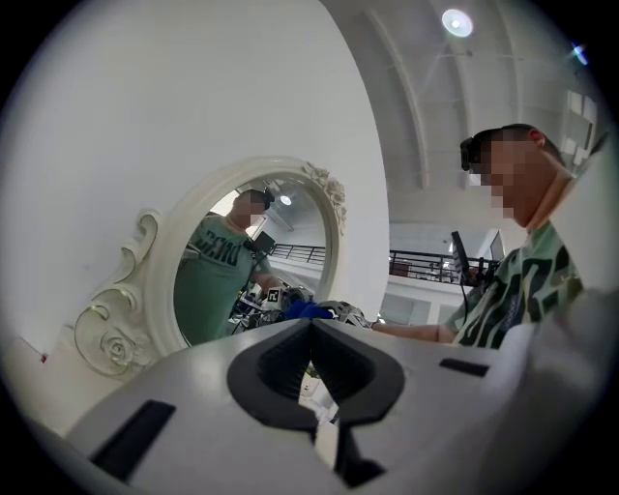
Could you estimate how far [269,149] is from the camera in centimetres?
32.6

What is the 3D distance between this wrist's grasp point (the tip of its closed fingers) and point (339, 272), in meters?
0.484

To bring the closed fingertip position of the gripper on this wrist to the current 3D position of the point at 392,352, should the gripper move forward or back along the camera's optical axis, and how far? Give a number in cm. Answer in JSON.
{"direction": "back", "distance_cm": 5.1}

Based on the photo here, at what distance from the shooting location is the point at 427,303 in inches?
117.18

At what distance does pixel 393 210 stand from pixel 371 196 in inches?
203.40

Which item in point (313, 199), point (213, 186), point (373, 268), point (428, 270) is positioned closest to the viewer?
point (213, 186)

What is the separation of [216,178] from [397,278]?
4328mm

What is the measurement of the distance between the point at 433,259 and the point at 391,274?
4.882 ft

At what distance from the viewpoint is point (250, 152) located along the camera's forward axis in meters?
0.292

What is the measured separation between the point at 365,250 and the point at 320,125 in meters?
0.716

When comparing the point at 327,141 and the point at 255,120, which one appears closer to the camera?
the point at 255,120

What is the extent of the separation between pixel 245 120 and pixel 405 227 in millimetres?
6443

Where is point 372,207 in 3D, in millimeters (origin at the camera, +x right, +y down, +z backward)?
(450, -284, -992)

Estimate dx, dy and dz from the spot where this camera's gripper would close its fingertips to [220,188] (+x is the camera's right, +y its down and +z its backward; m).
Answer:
(-0.171, -0.159, -0.119)

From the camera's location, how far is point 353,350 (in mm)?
66

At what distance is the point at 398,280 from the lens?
11.640ft

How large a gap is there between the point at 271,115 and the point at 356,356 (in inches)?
19.83

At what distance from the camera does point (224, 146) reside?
246 mm

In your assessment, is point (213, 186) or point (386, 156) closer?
point (213, 186)

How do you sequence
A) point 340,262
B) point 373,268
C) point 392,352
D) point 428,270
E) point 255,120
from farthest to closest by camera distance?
point 428,270 → point 373,268 → point 340,262 → point 255,120 → point 392,352

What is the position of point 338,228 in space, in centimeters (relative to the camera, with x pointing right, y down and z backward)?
(10.2, -6.7, -53.8)

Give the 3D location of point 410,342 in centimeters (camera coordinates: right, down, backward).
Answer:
(5.6, 5.4, -6.4)

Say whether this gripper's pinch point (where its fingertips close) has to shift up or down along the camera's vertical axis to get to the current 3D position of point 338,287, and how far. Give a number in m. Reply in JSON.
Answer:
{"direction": "down", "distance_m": 0.115}

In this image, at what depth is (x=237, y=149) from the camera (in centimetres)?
26.7

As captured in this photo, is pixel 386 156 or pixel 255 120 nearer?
pixel 255 120

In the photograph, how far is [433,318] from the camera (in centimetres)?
260.1

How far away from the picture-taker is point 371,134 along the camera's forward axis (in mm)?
1014
